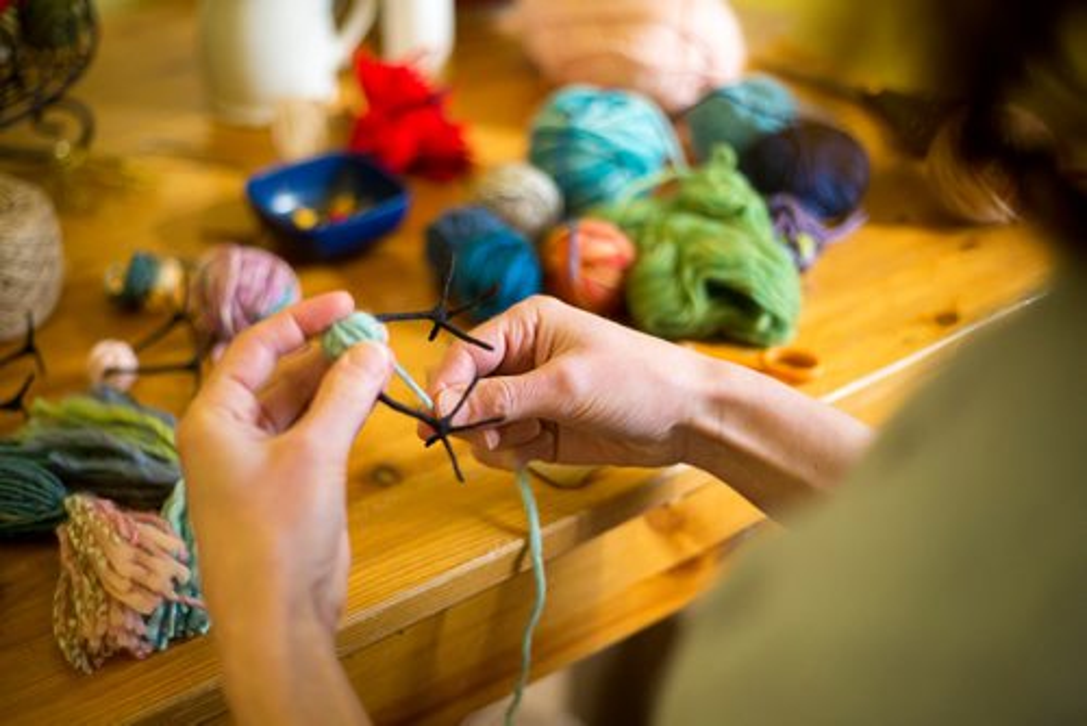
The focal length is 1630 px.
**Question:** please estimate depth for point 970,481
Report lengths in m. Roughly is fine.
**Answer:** Around 0.66 m.

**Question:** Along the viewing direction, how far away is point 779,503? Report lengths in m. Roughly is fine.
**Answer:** It's about 0.88 m away.

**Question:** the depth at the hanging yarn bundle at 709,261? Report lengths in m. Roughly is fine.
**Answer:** 0.99 m.

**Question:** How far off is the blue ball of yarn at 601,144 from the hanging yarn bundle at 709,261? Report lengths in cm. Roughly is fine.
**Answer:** Straight line: 14 cm.

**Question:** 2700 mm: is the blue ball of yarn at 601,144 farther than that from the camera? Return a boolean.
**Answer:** false

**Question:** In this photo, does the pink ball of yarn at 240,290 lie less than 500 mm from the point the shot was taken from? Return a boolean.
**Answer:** false

